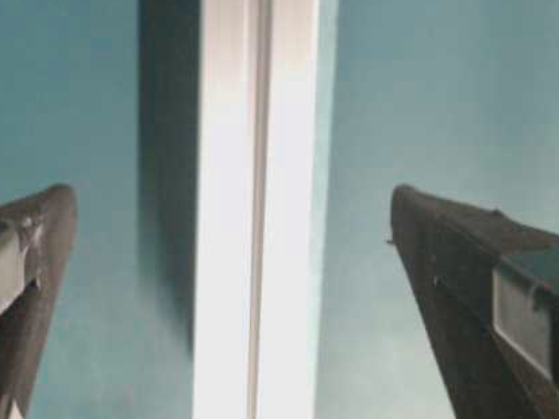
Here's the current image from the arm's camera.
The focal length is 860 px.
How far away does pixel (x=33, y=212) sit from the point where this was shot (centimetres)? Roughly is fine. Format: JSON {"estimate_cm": 13}
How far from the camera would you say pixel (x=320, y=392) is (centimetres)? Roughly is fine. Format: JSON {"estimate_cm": 30}
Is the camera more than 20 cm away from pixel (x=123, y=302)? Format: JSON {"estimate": true}
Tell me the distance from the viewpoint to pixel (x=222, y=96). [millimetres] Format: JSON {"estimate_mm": 243}
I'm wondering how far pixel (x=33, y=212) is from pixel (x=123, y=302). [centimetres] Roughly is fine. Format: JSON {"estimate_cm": 15}
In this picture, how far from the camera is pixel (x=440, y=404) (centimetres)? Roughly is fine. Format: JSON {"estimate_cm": 30}
